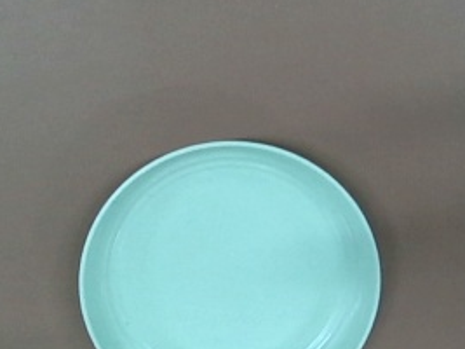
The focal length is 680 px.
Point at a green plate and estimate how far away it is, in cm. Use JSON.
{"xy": [230, 271], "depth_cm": 46.7}
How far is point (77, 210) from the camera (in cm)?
45.1
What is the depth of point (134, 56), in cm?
42.6
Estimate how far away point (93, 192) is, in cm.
44.8
